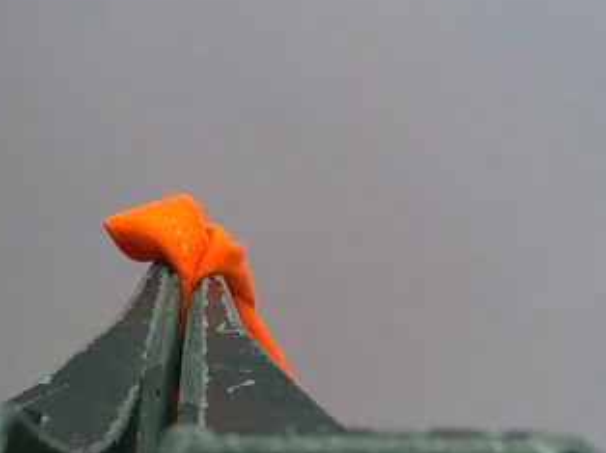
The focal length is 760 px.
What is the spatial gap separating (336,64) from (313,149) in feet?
0.24

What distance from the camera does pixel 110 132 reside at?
60.2 centimetres

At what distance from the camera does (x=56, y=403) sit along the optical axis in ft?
0.26

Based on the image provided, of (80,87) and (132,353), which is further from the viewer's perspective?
(80,87)

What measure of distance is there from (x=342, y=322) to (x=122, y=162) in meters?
0.25

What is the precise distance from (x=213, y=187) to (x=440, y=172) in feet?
0.63

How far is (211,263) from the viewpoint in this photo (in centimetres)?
14.0

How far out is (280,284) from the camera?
0.68 meters

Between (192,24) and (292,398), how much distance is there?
52.1cm

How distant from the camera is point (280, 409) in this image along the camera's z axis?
8.0cm

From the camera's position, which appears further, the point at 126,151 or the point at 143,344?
the point at 126,151

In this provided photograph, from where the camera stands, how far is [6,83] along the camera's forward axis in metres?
0.57

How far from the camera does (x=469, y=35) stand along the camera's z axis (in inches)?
23.41

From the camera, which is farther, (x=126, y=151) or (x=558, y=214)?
(x=558, y=214)

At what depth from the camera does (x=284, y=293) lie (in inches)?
27.09

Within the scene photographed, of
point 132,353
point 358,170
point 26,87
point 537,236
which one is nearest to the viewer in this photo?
point 132,353

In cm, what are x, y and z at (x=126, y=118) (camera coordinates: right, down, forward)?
(-14.3, -8.7, 59.8)

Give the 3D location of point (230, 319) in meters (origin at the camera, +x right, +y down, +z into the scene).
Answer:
(-0.011, 0.014, 0.112)

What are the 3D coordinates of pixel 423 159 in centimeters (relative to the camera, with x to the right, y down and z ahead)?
(9.8, -5.7, 63.9)

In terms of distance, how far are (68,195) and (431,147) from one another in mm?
306

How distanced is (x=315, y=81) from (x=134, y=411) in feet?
1.77

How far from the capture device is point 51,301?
26.39 inches

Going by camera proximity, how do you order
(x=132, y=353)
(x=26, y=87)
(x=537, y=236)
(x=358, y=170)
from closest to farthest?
(x=132, y=353) < (x=26, y=87) < (x=358, y=170) < (x=537, y=236)
